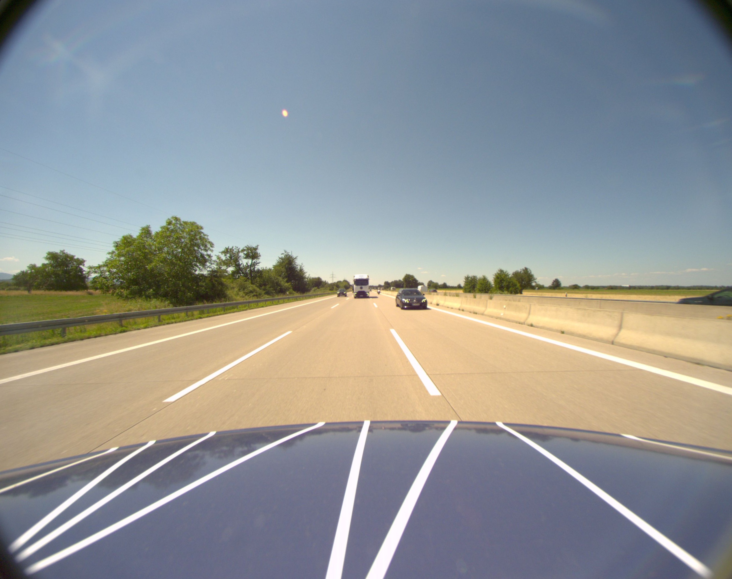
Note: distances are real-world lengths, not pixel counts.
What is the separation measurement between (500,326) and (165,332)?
14.1 meters

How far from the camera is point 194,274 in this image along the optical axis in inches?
1165

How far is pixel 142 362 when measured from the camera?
6.31 m

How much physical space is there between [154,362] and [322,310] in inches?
538

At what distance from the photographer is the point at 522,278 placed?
73608mm

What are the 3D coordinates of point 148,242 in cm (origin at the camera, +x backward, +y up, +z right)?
(-2572, 497, -2187)

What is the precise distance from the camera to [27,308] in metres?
33.6

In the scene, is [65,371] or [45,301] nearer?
[65,371]

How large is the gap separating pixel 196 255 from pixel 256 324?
21223 mm

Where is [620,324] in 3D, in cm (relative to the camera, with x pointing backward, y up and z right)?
(-636, -78, 626)

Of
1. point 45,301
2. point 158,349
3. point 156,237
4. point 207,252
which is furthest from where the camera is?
point 45,301

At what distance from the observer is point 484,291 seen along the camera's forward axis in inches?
2507

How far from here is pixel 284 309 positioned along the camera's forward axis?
22353mm

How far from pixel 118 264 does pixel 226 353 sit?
27524 millimetres

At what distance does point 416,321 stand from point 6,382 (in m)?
12.0

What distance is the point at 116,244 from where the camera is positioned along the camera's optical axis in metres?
28.3

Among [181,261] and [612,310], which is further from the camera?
[181,261]

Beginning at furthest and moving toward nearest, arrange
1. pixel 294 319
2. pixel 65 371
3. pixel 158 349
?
pixel 294 319 > pixel 158 349 > pixel 65 371

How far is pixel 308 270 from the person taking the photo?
72.9 m

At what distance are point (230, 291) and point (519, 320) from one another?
38.7 m

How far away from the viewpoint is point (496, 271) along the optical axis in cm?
5704

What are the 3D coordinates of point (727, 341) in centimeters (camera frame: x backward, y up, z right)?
(-446, -85, 625)

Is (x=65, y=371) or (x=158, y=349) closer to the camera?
(x=65, y=371)
